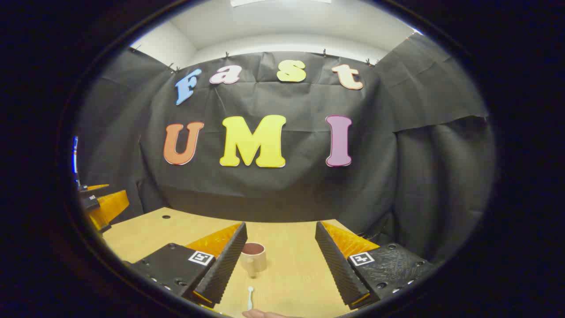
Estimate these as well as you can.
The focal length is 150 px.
The beige cup at x=254, y=257 is it farther from camera than the point at x=223, y=212? Write 1 for yes and 0 for no. 0
How far is the beige cup at x=254, y=257 located from the point at x=231, y=191? Spell it out. Eighteen inches
Need depth of the point at x=249, y=124 from the camera. Spell it out. Twenty-nine inches
Please report the distance between the lens and the point at x=231, y=191. Spell it out. Twenty-seven inches
From the camera's point of view, is the point at x=238, y=215 more than 20 inches away? Write 1 for yes and 0 for no. 1
Give me the range from the camera to the point at x=288, y=124. Spell it out. Twenty-nine inches
How far apart are the point at x=238, y=215 and the point at x=288, y=124 in real space, point to point? Spell it out. Twenty-five inches
Any idea how far the point at x=346, y=66 is from the point at x=249, y=124? Spell it out. Thirty-three inches
